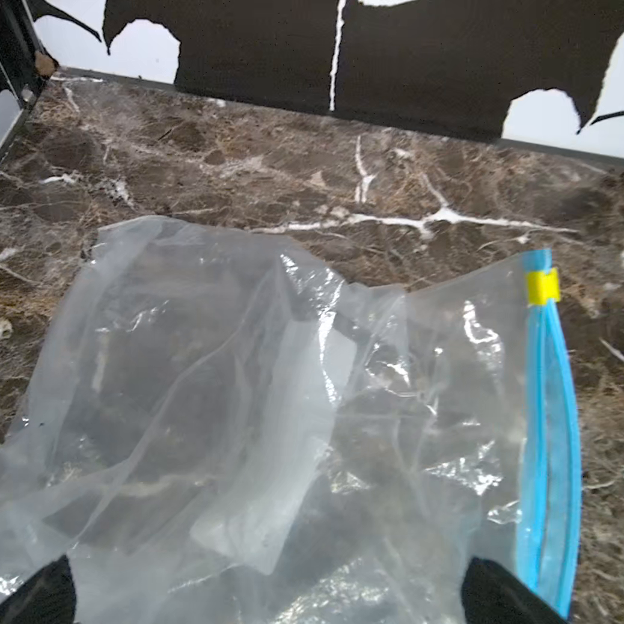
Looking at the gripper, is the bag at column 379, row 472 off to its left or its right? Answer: right
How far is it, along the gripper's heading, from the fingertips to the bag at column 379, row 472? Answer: ~4.6 inches
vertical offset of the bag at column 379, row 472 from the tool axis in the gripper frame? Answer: down by 3.0 inches
